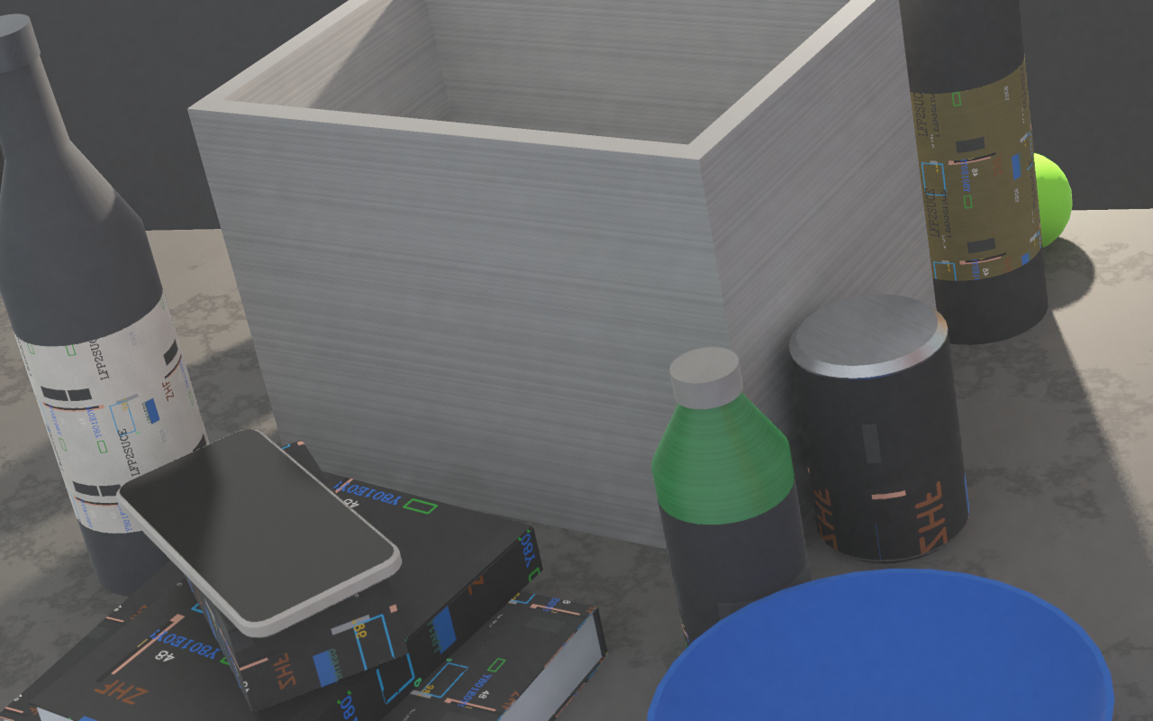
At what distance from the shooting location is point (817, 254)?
1.152m

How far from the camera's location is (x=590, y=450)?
1177 mm

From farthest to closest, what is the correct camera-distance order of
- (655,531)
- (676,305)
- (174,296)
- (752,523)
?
(174,296), (655,531), (676,305), (752,523)

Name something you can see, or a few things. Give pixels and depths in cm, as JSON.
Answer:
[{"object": "bottle", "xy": [724, 495], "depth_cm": 102.2}]

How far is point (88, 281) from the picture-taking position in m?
1.145

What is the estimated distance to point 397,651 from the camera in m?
1.048

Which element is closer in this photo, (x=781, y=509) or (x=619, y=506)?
(x=781, y=509)

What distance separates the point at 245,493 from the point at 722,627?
0.227 metres

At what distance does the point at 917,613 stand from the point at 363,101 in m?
0.449

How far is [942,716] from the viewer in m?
1.026

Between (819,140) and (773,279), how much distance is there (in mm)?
74

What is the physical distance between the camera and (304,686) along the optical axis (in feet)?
3.404

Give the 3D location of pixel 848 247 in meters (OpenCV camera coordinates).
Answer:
(0.134, -0.056, 1.179)

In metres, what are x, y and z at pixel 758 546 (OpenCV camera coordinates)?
(0.079, 0.081, 1.037)

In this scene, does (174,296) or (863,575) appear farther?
(174,296)

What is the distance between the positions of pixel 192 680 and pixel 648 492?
24.4cm

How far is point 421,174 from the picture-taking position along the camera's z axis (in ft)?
3.749

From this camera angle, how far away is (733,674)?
103.4 centimetres
